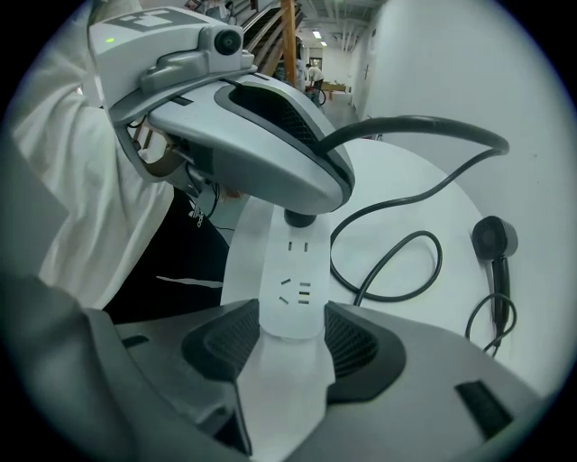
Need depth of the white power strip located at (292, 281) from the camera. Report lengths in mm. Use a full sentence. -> Along the camera's viewing axis, the white power strip located at (292, 281) is 92 millimetres out.
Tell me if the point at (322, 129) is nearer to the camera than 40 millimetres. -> no
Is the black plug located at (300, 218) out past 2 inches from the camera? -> yes
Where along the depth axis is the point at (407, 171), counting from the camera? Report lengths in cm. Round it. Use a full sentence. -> The depth of the point at (407, 171) is 21 centimetres.
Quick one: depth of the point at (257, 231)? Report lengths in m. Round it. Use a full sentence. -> The depth of the point at (257, 231) is 0.16 metres.
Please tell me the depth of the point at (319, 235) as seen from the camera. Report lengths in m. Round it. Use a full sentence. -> From the lens, the point at (319, 235) is about 0.11 metres away.
